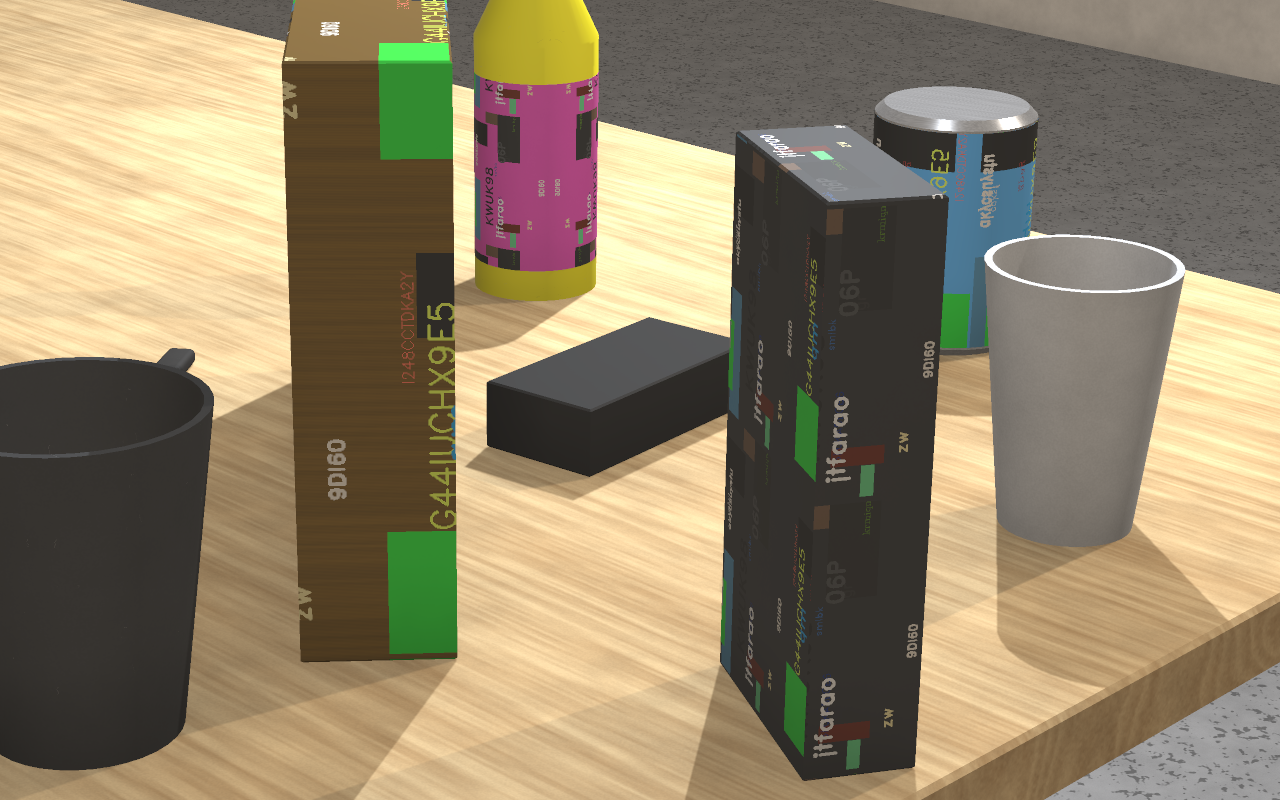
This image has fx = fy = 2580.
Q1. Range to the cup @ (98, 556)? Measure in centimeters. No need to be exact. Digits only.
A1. 76

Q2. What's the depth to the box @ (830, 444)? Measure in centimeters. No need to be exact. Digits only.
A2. 76

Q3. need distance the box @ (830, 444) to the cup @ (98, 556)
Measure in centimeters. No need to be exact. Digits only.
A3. 22

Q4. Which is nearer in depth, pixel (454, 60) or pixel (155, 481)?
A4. pixel (155, 481)

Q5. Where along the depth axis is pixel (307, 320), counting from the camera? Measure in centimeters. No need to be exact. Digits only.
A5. 83

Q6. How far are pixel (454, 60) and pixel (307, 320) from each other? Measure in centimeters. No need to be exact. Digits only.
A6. 408

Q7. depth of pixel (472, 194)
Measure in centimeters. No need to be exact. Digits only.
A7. 142

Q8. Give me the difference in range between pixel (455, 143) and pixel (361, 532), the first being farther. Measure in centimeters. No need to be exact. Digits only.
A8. 67

